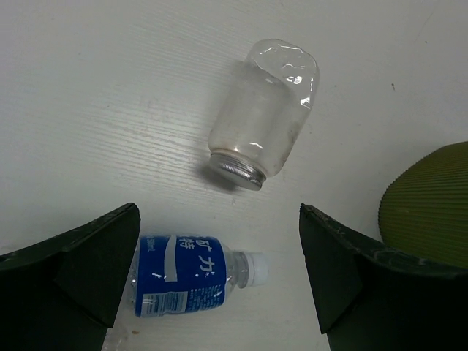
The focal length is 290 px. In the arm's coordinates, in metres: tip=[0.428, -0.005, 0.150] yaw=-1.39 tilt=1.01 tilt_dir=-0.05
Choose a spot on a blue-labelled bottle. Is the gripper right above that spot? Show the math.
Blue-labelled bottle: pixel (180, 274)
Spot straight below the gripper: (176, 206)
Gap right in the image ~ -0.006 m
Gap up in the image ~ -0.050 m
Image right, in the arm's axes = (cos(yaw), sin(yaw)) = (cos(-1.39), sin(-1.39)) = (0.180, -0.984)
Image up, in the arm's axes = (-sin(yaw), cos(yaw)) = (0.984, 0.180)
Move = gap right * image right + gap up * image up = -0.006 * (0.180, -0.984) + (-0.050) * (0.984, 0.180) = (-0.050, -0.003) m
Goal = tip + move = (0.428, -0.005) + (-0.050, -0.003) = (0.378, -0.008) m
Distance to move = sqrt((-0.050)**2 + (-0.003)**2) = 0.050 m
Lined up (within 0.02 m)? 0.050 >= 0.02, so no
